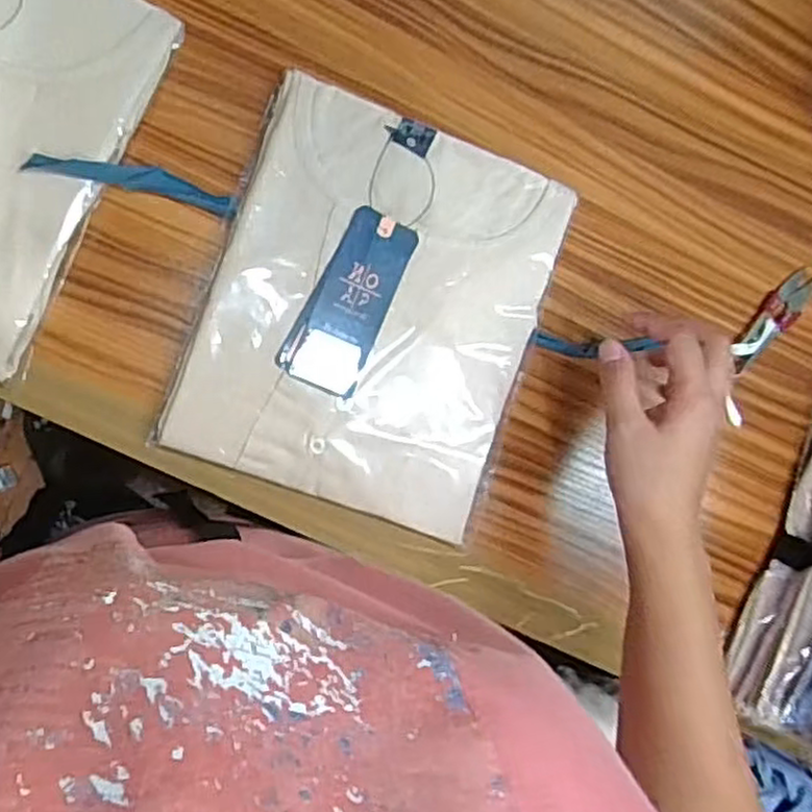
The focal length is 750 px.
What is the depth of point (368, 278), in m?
0.480
